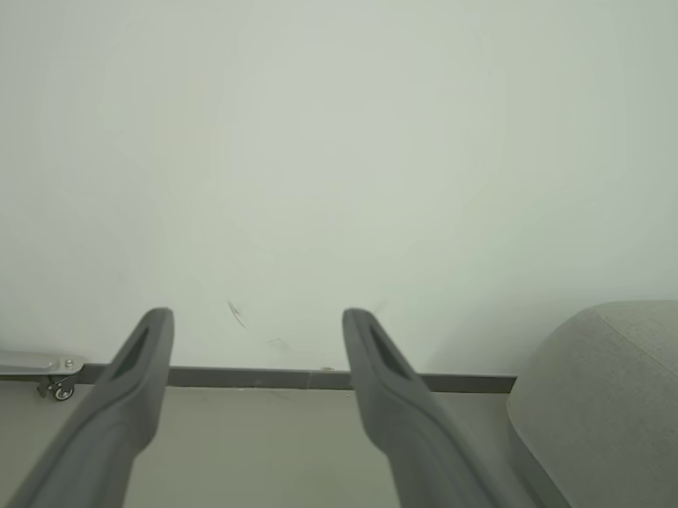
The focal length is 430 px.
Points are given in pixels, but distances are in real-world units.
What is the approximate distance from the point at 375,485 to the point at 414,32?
741mm

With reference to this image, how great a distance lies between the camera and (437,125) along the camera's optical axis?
75.2cm

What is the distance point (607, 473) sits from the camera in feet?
1.921

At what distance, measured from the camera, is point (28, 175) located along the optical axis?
640 mm

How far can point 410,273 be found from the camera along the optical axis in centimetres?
85.9

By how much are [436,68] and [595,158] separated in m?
0.336

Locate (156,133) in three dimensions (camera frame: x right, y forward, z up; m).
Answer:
(-0.292, 0.664, 0.196)

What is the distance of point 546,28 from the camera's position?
72.1cm

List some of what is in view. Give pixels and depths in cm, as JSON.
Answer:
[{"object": "seat", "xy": [653, 412], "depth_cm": 55.5}]

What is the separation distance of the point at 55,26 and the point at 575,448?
0.968m

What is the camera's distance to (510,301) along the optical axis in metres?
0.931

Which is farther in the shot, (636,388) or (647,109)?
(647,109)

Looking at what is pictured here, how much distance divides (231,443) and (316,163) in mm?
525

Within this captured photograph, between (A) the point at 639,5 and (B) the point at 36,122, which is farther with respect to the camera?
(A) the point at 639,5

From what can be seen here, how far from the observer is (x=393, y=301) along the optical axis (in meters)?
0.879

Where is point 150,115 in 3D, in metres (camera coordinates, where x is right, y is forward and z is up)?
(-0.297, 0.653, 0.221)

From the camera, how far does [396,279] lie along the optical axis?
85.8 centimetres
